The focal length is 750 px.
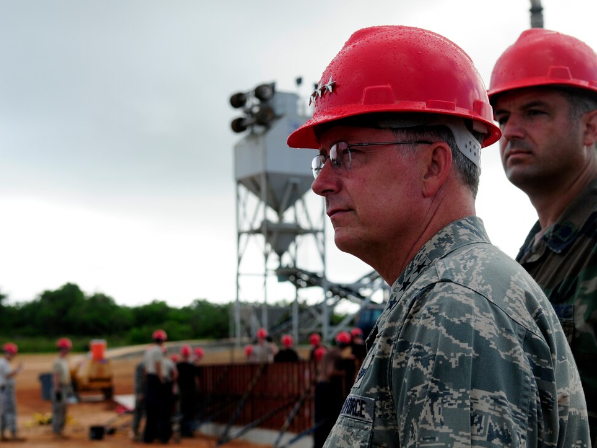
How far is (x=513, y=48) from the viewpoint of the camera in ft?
11.2

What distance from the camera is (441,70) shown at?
1.94 meters

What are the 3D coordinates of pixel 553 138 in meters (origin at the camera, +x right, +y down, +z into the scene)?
(1.05, -0.35, 3.07)

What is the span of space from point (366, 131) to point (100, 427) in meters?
17.0

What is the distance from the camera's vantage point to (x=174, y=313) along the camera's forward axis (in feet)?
172

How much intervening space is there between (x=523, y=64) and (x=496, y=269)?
186cm

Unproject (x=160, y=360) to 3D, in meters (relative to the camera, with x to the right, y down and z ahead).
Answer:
(-2.94, 2.91, 15.86)

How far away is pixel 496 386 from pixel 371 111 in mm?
772

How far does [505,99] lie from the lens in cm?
321

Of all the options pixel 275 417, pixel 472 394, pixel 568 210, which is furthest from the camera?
pixel 275 417

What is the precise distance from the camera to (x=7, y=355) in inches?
669

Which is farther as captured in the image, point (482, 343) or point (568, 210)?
point (568, 210)

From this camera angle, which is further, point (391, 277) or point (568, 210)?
point (568, 210)

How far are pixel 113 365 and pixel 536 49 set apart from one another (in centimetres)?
3599

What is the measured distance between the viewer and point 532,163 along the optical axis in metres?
3.08

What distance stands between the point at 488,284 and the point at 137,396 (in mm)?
16956

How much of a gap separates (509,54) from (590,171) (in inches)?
25.5

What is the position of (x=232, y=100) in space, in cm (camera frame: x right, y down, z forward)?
(-255, -479, 2890)

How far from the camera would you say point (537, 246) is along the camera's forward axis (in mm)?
3121

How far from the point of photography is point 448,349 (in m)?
1.46

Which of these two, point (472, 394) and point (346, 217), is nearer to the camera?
point (472, 394)

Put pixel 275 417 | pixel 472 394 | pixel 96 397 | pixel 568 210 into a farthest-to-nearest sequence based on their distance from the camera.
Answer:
pixel 96 397 → pixel 275 417 → pixel 568 210 → pixel 472 394

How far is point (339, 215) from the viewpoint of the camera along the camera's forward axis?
1947 millimetres
